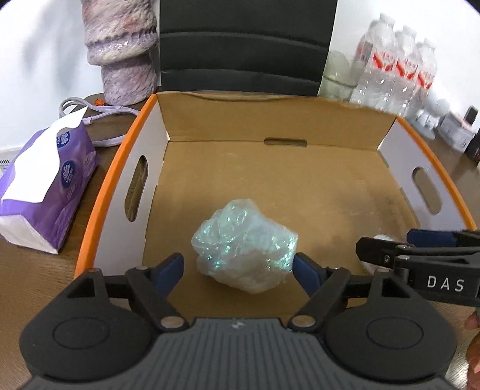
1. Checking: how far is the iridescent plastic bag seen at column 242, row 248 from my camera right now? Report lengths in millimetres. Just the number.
135
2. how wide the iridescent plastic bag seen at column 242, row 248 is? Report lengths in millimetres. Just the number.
65
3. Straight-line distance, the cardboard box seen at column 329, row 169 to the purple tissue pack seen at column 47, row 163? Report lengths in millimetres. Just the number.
307
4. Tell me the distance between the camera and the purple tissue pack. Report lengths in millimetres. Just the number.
143
